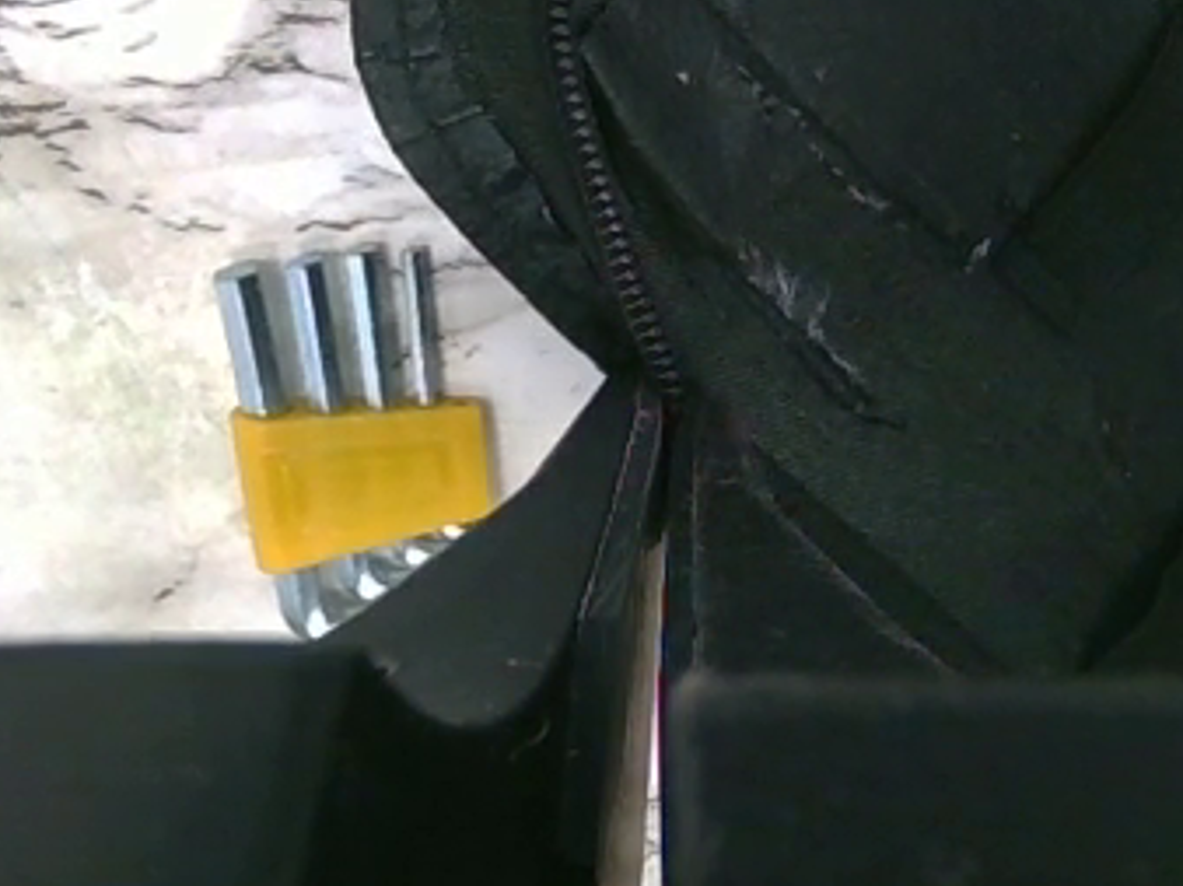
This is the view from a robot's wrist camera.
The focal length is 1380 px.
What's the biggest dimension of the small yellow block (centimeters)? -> 3.3 centimeters
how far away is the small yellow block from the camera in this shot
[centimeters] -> 18.7 centimeters
